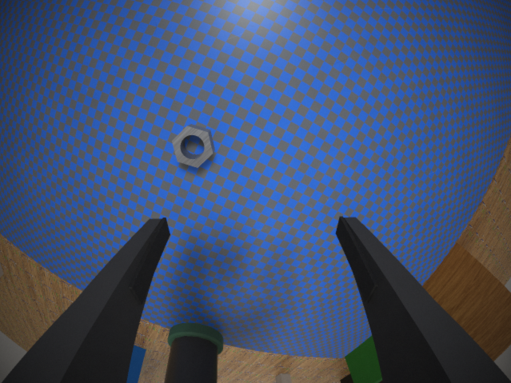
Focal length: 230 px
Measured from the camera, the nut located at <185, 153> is 7.6 inches away.
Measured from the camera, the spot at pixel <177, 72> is 6.9 inches away.
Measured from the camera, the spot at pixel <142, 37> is 6.2 inches away.
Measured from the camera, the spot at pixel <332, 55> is 6.9 inches away.
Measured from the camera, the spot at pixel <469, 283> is 35.1 inches away.
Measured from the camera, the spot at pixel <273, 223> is 9.4 inches away.
